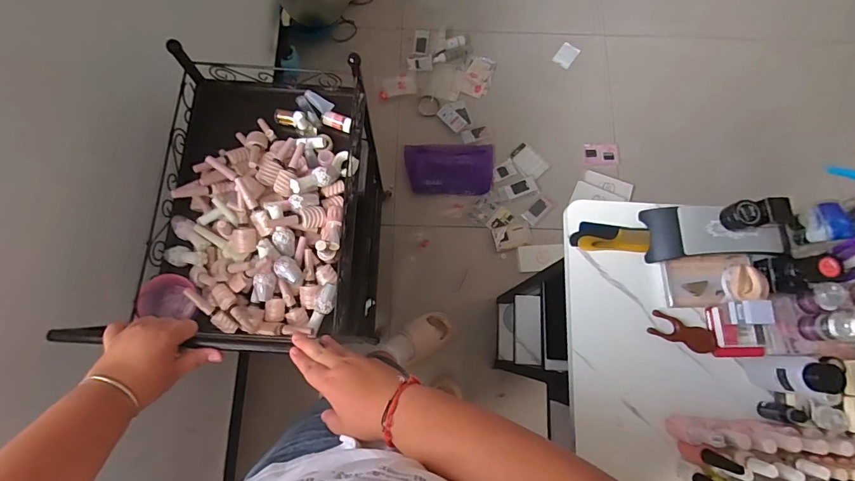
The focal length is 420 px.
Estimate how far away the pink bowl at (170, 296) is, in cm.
69.4
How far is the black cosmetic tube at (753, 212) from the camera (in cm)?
58.8
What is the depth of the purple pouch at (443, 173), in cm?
142.7
